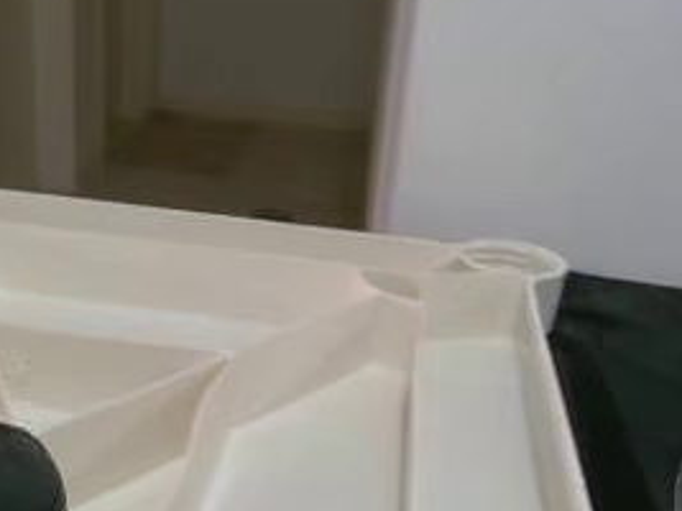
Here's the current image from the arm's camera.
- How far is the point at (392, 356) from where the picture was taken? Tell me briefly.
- The distance between the lens and the point at (392, 356) is 436 millimetres.
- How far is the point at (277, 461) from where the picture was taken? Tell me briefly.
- The distance between the lens and the point at (277, 461) is 338 millimetres.
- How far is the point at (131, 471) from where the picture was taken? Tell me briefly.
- The distance between the lens and the point at (131, 471) is 323 millimetres.
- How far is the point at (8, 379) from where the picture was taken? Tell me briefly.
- The distance between the lens and the point at (8, 379) is 380 millimetres.
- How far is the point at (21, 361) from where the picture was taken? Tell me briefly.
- The distance between the lens and the point at (21, 361) is 389 millimetres.
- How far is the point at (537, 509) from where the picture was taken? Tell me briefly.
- The distance between the lens and the point at (537, 509) is 303 millimetres.
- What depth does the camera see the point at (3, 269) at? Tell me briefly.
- The distance between the lens and the point at (3, 269) is 443 millimetres.
